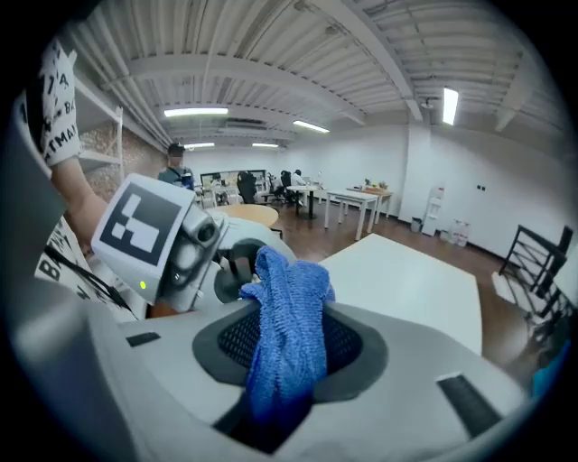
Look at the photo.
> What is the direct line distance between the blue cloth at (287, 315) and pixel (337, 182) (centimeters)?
486.0
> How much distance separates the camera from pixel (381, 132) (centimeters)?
280.3
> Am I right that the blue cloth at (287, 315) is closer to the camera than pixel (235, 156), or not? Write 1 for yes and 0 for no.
1
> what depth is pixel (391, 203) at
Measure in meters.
3.186
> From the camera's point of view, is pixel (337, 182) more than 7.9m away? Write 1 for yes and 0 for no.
0
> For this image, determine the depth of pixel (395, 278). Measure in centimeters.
40.1
